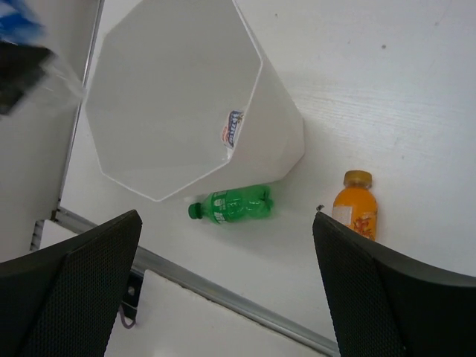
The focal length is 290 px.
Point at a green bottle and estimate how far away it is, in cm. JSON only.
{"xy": [232, 204], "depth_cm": 50.4}
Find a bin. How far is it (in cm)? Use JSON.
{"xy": [178, 97], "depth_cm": 41.8}
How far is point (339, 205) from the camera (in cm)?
42.1
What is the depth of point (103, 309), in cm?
11.0
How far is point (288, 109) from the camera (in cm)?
36.0
